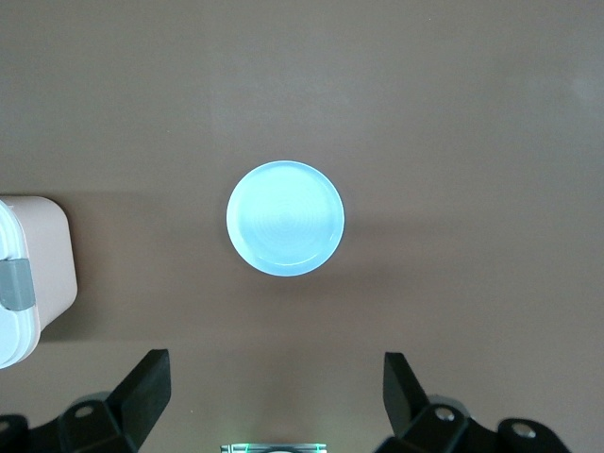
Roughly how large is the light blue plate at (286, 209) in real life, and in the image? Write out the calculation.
Physical span ≈ 18.6 cm
Opposite edges: (226, 218), (343, 218)
Span in the image = 343 - 226 = 117 px
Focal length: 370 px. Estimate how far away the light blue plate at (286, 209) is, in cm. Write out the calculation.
Distance = focal length × physical span / span in the image = 370 × 18.6 / 117 = 58.8 cm
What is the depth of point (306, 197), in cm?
58.4
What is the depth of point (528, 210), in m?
0.592
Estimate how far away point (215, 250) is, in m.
0.605
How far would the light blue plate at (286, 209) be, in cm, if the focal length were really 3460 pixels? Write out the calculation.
Distance = focal length × physical span / span in the image = 3460 × 18.6 / 117 = 550.1 cm
